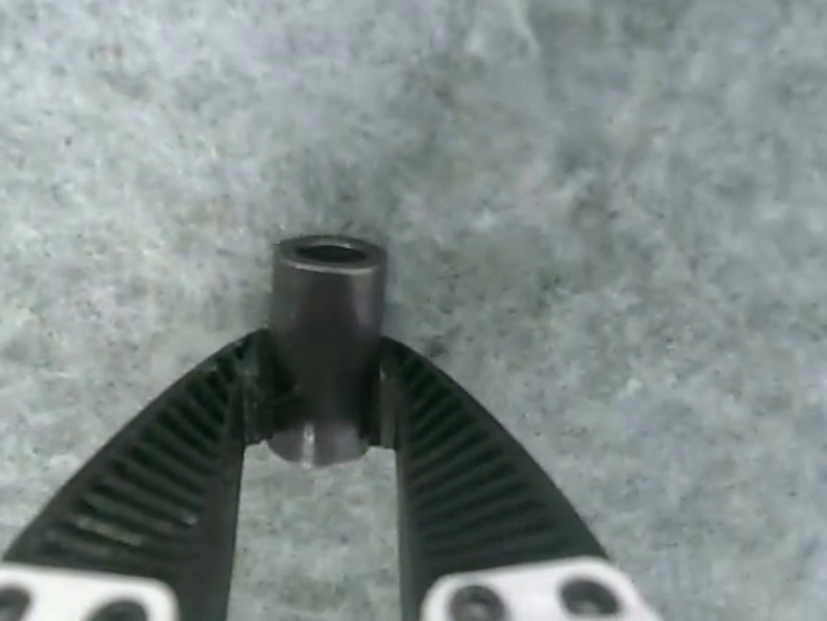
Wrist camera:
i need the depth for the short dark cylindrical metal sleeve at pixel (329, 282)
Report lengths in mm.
110 mm
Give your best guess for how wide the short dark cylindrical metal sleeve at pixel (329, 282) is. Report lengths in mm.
18 mm
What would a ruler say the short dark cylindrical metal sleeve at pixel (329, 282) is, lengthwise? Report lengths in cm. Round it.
4 cm
